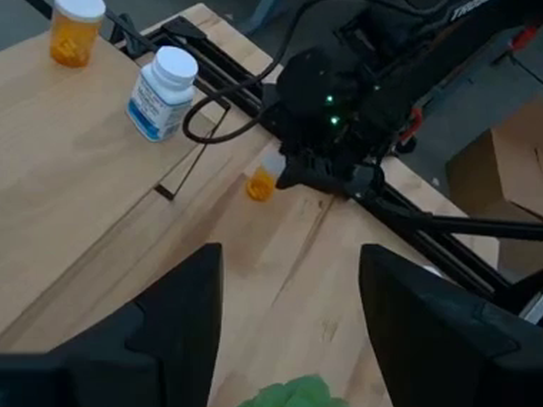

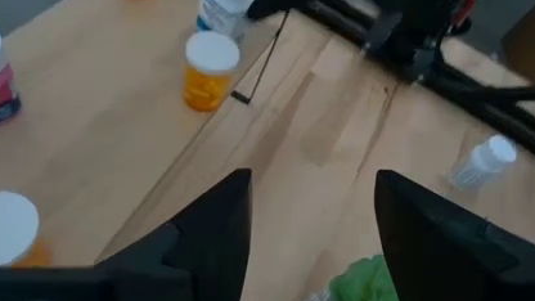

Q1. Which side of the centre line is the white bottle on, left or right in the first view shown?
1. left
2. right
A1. 1

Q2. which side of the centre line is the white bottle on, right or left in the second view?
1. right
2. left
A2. 1

